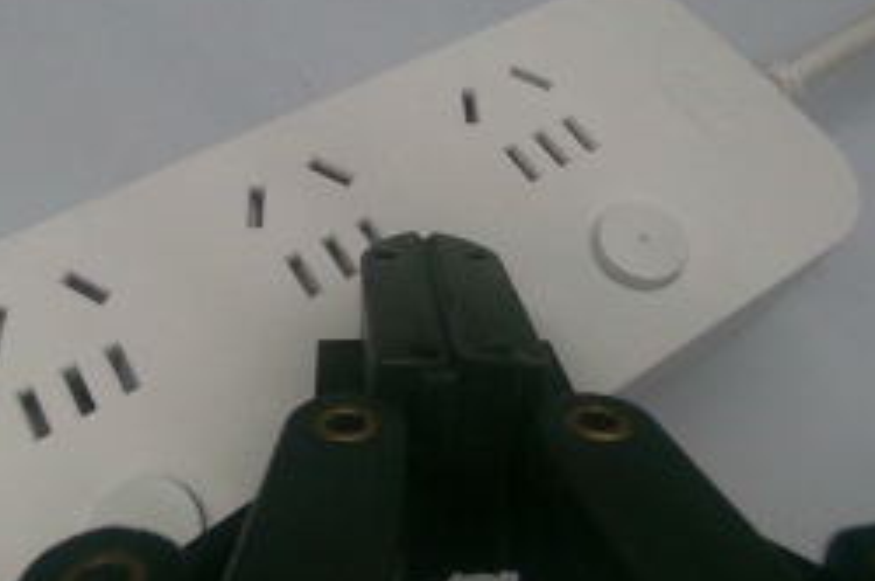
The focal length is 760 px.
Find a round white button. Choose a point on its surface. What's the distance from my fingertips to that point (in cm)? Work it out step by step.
Where the fingertips would meet: pixel (398, 313), depth: about 11.2 cm
Round white button: pixel (642, 246), depth: about 11.6 cm
Ahead = object depth - fingertip depth = 11.6 - 11.2 = 0.4 cm
Right of the fingertips: about 3.8 cm
Down from the fingertips: about -1.0 cm
Straight-line distance = sqrt(ahead^2 + right^2 + down^2) = sqrt(0.4^2 + 3.8^2 + (-1.0)^2) = 3.9 cm
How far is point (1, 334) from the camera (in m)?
0.107
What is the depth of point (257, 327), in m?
0.108
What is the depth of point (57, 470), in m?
0.096
